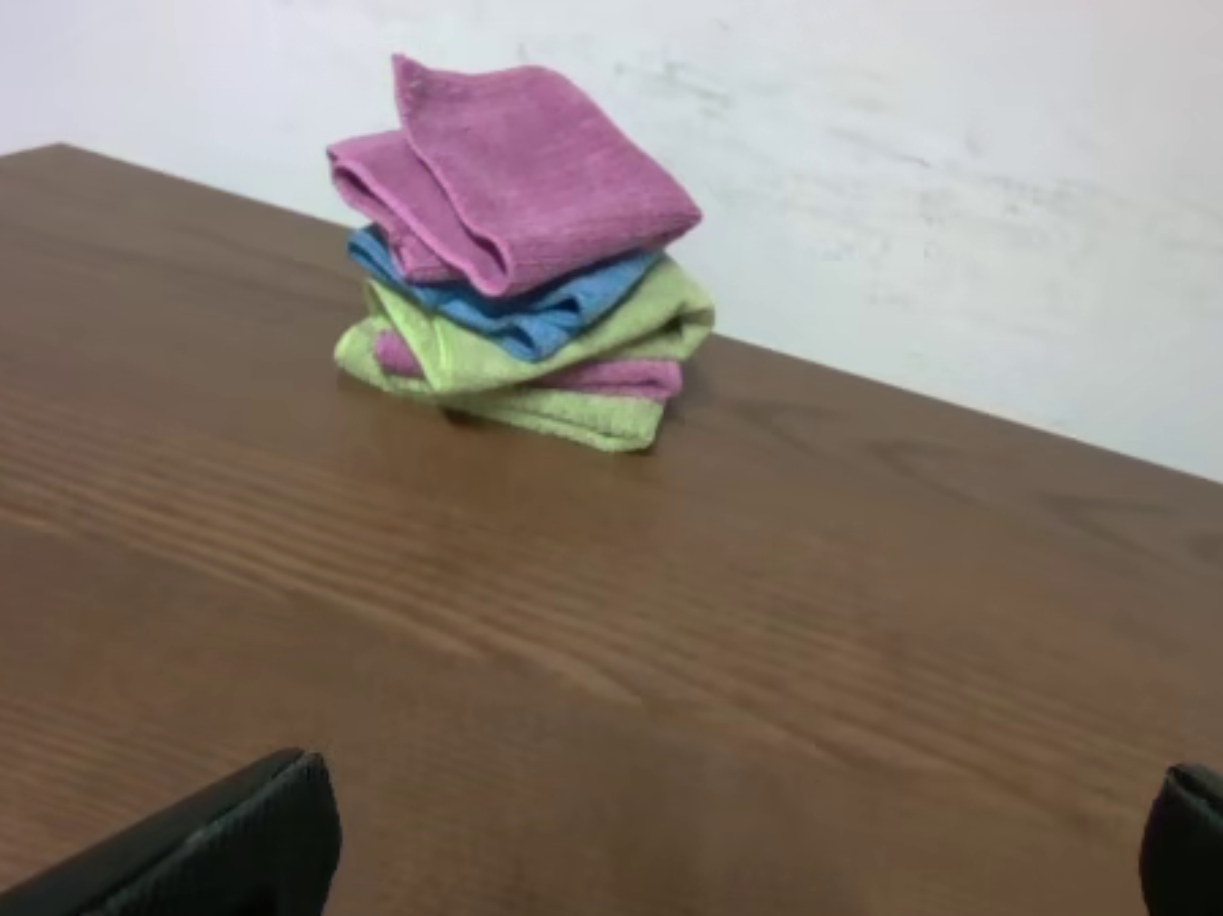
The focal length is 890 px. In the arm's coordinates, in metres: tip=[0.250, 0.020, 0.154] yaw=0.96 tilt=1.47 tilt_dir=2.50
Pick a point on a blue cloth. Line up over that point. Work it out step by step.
Blue cloth: at (525, 308)
Where the gripper would land: below the image
Offset right in the image ≈ -0.080 m
Offset up in the image ≈ 0.337 m
Image right, in the arm's axes = (cos(yaw), sin(yaw)) = (cos(0.96), sin(0.96)) = (0.574, 0.819)
Image up, in the arm's axes = (-sin(yaw), cos(yaw)) = (-0.819, 0.574)
Move = offset right · image right + offset up · image up = -0.080 · (0.574, 0.819) + 0.337 · (-0.819, 0.574) = (-0.322, 0.128) m
New position = tip + move = (0.250, 0.020) + (-0.322, 0.128) = (-0.072, 0.148) m
Length of the move = √((-0.322)² + 0.128²) = 0.347 m
Lined up already (within 0.02 m)? 0.347 ≥ 0.02, so no
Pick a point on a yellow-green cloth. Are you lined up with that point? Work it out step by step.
Yellow-green cloth: at (550, 409)
Where the gripper would land: below the image
Offset right in the image ≈ -0.061 m
Offset up in the image ≈ 0.340 m
Image right, in the arm's axes = (cos(yaw), sin(yaw)) = (cos(0.96), sin(0.96)) = (0.574, 0.819)
Image up, in the arm's axes = (-sin(yaw), cos(yaw)) = (-0.819, 0.574)
Move = offset right · image right + offset up · image up = -0.061 · (0.574, 0.819) + 0.340 · (-0.819, 0.574) = (-0.313, 0.145) m
New position = tip + move = (0.250, 0.020) + (-0.313, 0.145) = (-0.063, 0.165) m
Length of the move = √((-0.313)² + 0.145²) = 0.345 m
Lined up (within 0.02 m)? 0.345 ≥ 0.02, so no
